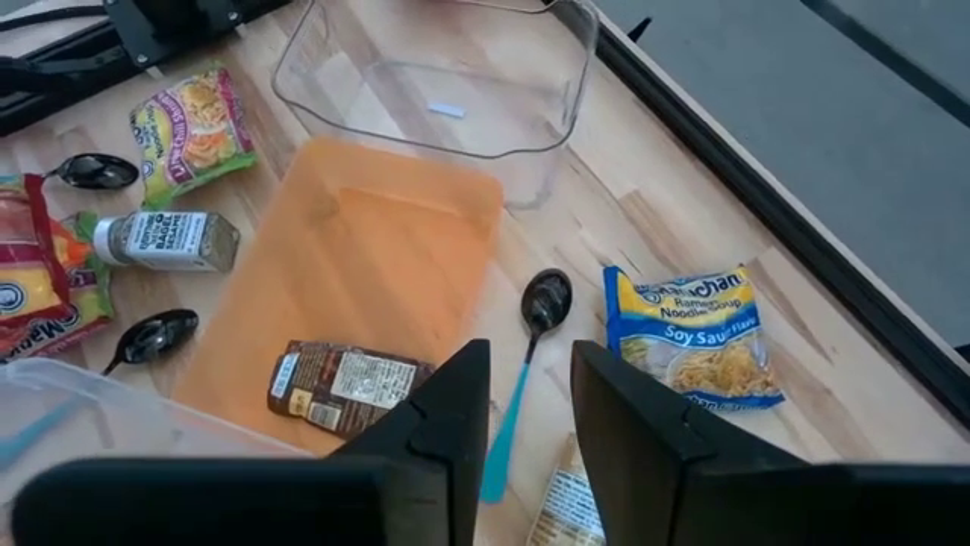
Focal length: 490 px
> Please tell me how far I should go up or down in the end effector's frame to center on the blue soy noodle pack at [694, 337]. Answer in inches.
Move the gripper 4.8 in down.
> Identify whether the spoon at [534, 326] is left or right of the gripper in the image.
Easy: right.
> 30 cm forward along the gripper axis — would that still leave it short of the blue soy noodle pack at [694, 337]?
Nope.
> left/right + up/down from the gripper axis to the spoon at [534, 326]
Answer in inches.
The gripper should go 1.2 in to the right and 5.2 in down.
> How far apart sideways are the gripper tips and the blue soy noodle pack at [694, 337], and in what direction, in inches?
I'd say 5.9 in to the right.
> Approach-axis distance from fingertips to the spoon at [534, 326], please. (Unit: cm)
Roughly 27.8 cm ahead of the tips.
